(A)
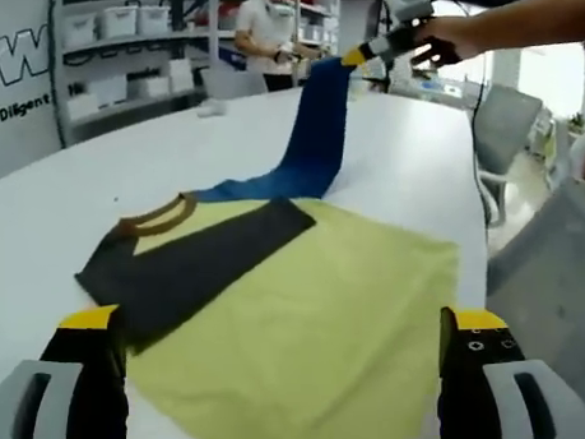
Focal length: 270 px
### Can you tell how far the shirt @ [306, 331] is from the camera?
Estimated at 24.5 cm.

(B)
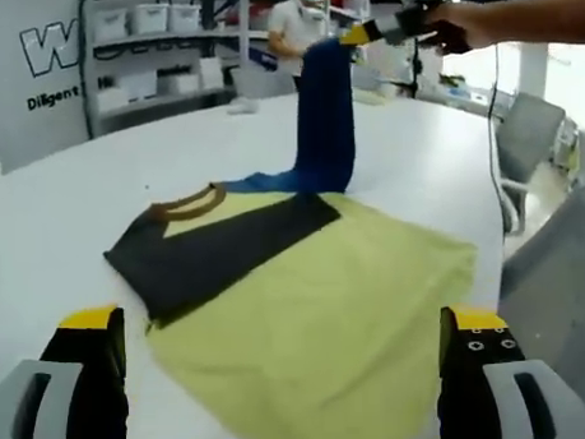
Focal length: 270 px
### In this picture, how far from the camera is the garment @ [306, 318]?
25.4 cm.

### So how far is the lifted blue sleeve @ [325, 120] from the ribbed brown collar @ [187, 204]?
Somewhere around 26.4 cm.

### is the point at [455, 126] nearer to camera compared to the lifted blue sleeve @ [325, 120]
No.

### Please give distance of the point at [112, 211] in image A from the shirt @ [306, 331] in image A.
About 37.7 cm apart.

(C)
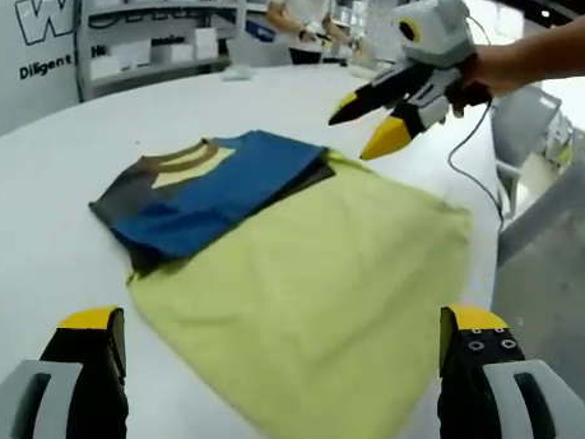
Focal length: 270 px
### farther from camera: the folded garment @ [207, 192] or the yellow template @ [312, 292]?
Farther: the folded garment

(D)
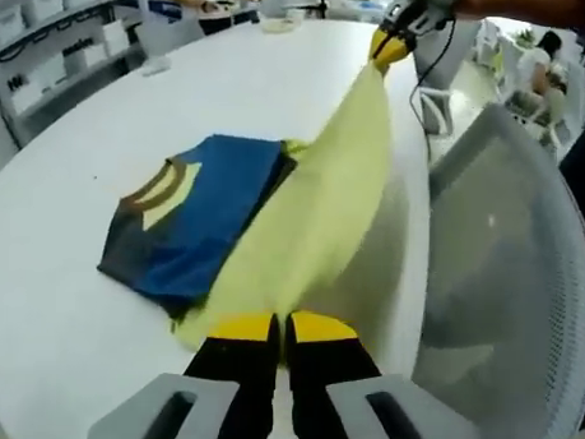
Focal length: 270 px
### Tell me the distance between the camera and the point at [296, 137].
49.0 cm, roughly.

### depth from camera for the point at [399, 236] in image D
33.4 cm from the camera.

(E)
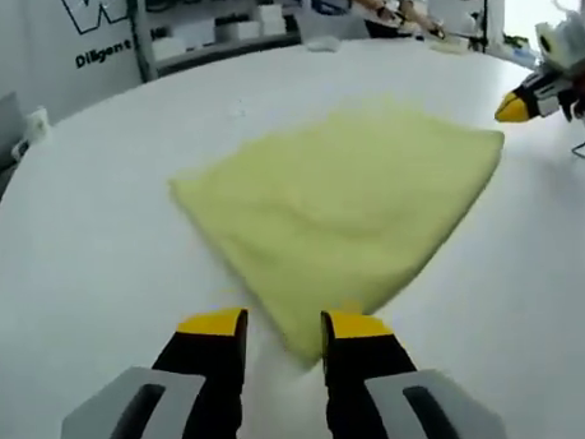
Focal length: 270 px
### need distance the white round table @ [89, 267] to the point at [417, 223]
Best guess: 28.3 cm.

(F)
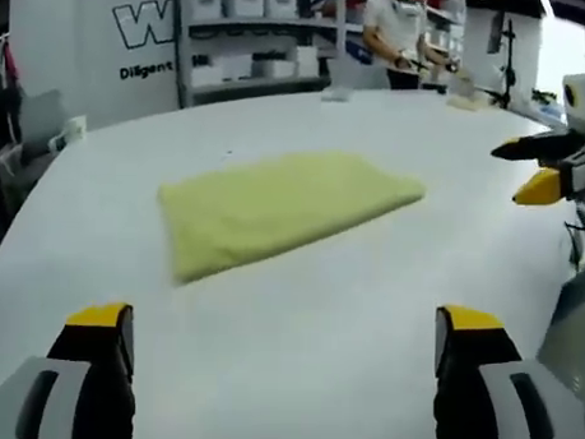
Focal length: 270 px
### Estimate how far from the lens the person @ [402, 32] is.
It's roughly 130.2 cm from the lens.

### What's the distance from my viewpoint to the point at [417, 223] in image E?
20.2 cm, roughly.

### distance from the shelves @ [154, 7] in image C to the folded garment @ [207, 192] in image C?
My estimate is 210.9 cm.

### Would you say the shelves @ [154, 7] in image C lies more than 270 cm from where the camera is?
No.

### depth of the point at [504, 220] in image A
The camera is 84.9 cm from the point at [504, 220] in image A.

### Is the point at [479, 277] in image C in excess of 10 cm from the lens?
Yes.

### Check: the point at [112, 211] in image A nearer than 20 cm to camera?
No.

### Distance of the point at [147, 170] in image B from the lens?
Around 54.3 cm.

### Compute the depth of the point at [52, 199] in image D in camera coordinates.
I'd say 39.7 cm.

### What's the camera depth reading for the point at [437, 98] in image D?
Maybe 87.2 cm.

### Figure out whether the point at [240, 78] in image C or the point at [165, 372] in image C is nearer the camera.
The point at [165, 372] in image C is closer.

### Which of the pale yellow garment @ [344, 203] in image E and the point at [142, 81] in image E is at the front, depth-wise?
The pale yellow garment @ [344, 203] in image E is nearer the lens.

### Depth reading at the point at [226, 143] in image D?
Around 46.0 cm.

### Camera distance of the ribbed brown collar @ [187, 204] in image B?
Estimated at 42.0 cm.

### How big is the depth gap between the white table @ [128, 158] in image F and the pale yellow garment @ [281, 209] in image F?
Just about 17.2 cm.

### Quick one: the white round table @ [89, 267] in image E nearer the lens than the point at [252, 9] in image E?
Yes.

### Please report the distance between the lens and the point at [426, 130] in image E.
The depth is 32.3 cm.

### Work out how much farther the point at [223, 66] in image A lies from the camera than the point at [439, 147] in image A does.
The point at [223, 66] in image A is farther by 231.7 cm.

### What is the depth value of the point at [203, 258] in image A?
The camera is 31.8 cm from the point at [203, 258] in image A.

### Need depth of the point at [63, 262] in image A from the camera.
Around 28.1 cm.

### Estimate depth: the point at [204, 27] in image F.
203.5 cm or so.

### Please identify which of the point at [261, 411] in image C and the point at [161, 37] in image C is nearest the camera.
Looks like the point at [261, 411] in image C.

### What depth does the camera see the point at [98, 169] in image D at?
That's 45.5 cm.

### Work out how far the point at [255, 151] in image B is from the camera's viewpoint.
Maybe 64.6 cm.

